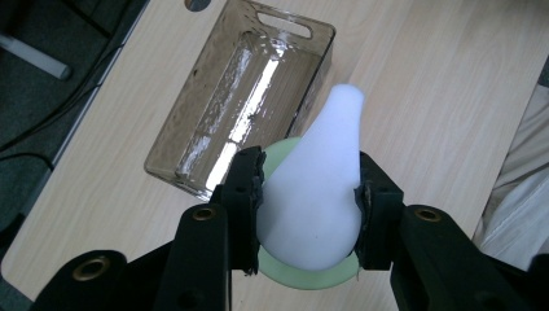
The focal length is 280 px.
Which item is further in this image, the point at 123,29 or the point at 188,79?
the point at 123,29

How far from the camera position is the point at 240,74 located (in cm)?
43.7

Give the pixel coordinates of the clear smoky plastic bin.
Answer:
(246, 91)

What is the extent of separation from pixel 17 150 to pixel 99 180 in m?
1.160

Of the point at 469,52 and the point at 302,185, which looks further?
the point at 469,52

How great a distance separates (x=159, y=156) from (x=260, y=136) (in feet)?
0.467

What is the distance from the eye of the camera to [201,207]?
7.4 cm

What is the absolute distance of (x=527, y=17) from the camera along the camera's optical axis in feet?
1.268

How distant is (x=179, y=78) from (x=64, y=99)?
3.637ft

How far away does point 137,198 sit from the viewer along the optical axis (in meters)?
0.432

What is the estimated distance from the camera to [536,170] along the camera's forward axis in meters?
0.380

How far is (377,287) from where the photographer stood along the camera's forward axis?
1.178ft

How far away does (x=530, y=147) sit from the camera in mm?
386

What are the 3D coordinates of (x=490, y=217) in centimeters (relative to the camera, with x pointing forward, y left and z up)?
(37.3, -28.8, -8.2)

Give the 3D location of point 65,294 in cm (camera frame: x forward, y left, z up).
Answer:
(5.0, 3.7, -2.5)

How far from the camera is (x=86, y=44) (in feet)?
4.152

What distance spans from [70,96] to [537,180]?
1545 millimetres
